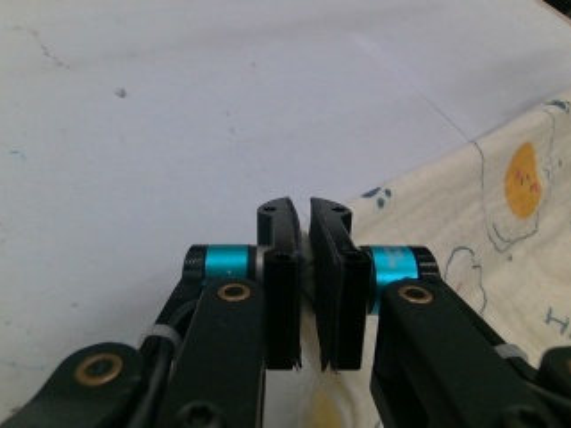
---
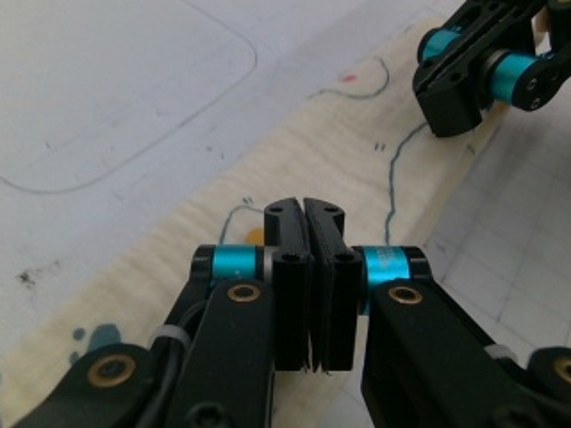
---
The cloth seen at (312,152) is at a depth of 0.139 meters.
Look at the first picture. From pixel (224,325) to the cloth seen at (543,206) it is 0.230 meters.
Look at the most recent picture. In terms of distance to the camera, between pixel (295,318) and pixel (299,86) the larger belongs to pixel (299,86).
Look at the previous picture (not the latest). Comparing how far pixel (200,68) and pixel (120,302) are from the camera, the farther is pixel (200,68).
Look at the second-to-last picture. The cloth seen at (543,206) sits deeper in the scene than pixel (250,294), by 0.160 meters.
